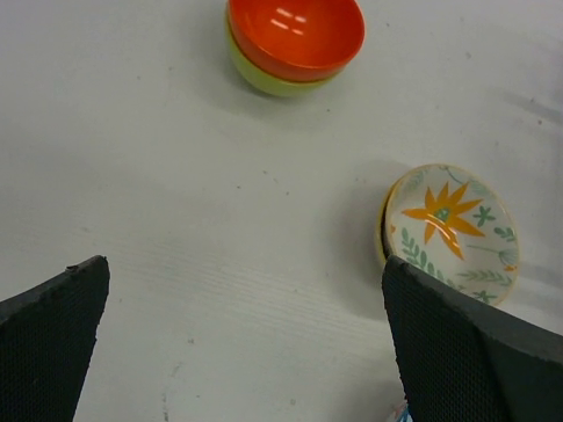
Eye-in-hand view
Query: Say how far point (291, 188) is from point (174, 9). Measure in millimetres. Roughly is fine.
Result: 198 mm.
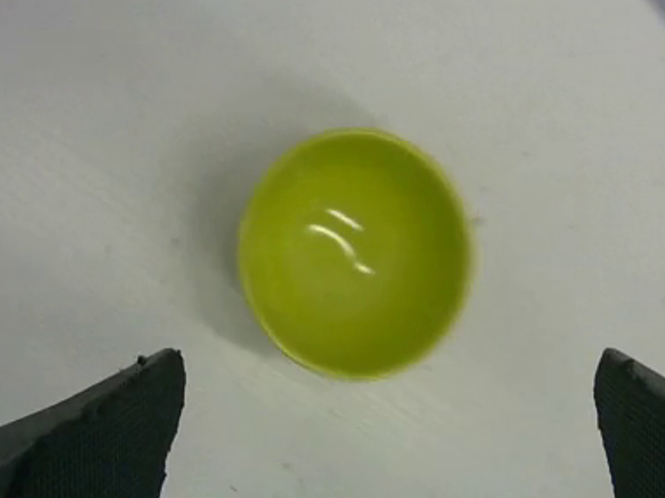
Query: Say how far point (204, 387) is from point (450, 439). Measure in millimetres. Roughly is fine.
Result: 141 mm.
